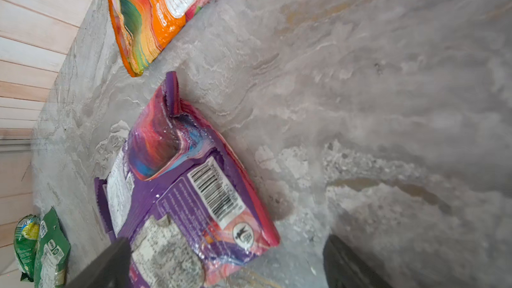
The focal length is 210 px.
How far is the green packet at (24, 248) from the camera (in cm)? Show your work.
True size ~ 15.9 cm
Opposite edges: (21, 280), (28, 215)
Size in pixels = sqrt((28 - 21)**2 + (280 - 215)**2) = 65 px
Distance = focal length * true size / size in pixels = 210 * 15.9 / 65 = 51.4 cm
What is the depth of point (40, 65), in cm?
40.0
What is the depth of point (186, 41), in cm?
16.8
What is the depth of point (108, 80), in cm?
26.3
